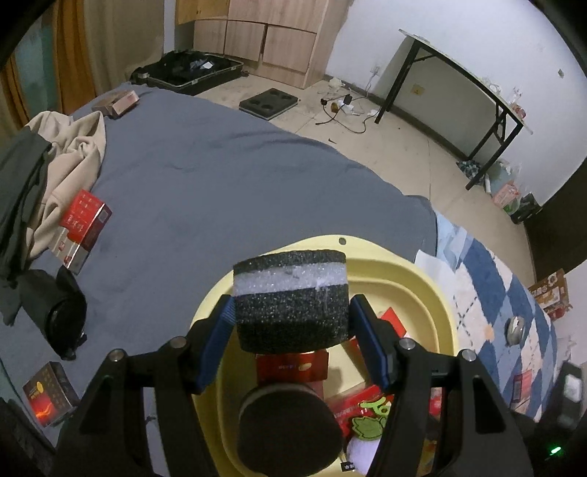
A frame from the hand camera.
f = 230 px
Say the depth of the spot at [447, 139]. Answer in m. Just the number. 1.425
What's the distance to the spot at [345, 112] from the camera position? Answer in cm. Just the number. 128.5
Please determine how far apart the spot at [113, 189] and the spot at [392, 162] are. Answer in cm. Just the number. 127.2
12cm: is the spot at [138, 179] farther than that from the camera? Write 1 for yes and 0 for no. 1
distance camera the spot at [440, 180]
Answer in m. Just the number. 1.184
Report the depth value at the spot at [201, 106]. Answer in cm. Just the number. 30.4
